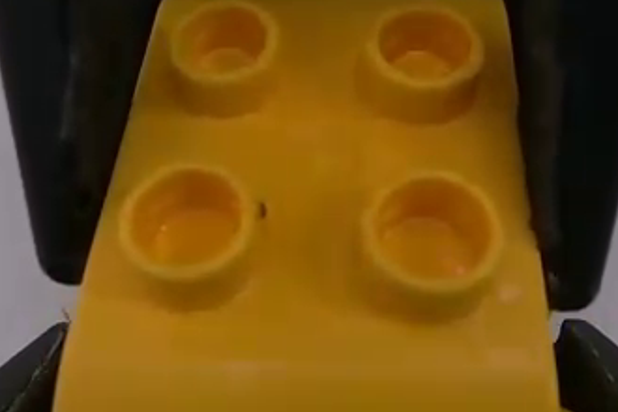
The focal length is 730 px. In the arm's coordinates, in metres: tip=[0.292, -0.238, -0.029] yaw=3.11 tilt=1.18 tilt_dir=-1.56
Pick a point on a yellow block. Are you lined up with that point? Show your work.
Yellow block: pixel (315, 293)
Where the gripper would land if it went straight down: (306, 367)
Error right in the image: about 0.004 m
Error up in the image: about -0.011 m (measured parallel to the ground, though from here the point appears above the landing spot)
Image right, in the arm's axes = (cos(yaw), sin(yaw)) = (cos(3.11), sin(3.11)) = (-1.000, 0.032)
Image up, in the arm's axes = (-sin(yaw), cos(yaw)) = (-0.032, -1.000)
Move = error right * image right + error up * image up = 0.004 * (-1.000, 0.032) + (-0.011) * (-0.032, -1.000) = (-0.004, 0.011) m
Goal = tip + move = (0.292, -0.238) + (-0.004, 0.011) = (0.288, -0.227) m
Length of the move = sqrt((-0.004)^2 + 0.011^2) = 0.012 m
Lined up (within 0.02 m)? 0.012 < 0.02, so yes
